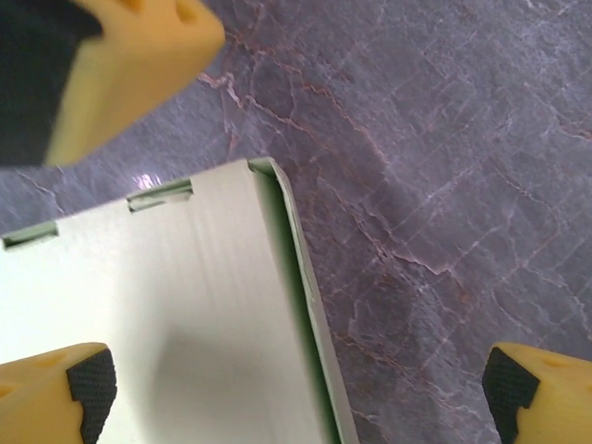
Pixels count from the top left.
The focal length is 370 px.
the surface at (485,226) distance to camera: 12.5 cm
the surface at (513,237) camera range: 12.3 cm
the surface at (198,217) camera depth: 10.0 cm
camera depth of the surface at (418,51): 12.8 cm
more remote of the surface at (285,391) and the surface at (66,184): the surface at (66,184)
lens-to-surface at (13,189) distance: 16.3 cm
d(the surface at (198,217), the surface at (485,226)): 9.3 cm
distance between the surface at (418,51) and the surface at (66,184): 14.9 cm
